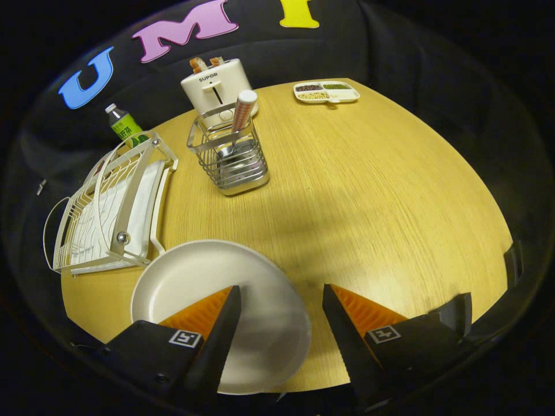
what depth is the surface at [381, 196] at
0.19 m
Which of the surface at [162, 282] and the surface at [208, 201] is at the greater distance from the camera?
the surface at [208, 201]
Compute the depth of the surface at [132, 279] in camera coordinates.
0.20 m
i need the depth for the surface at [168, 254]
0.18 m
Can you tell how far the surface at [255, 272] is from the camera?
0.17 m
